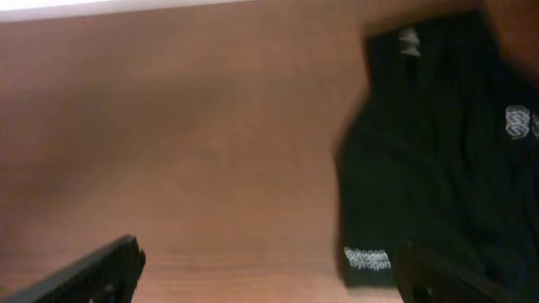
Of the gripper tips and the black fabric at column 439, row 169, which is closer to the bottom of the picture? The gripper tips.
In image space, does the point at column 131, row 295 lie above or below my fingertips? Below.
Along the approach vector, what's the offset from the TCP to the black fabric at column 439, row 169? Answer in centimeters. About 22.3 cm.
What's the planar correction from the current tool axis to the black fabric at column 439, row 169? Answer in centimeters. Right 21.0 cm / down 8.8 cm.
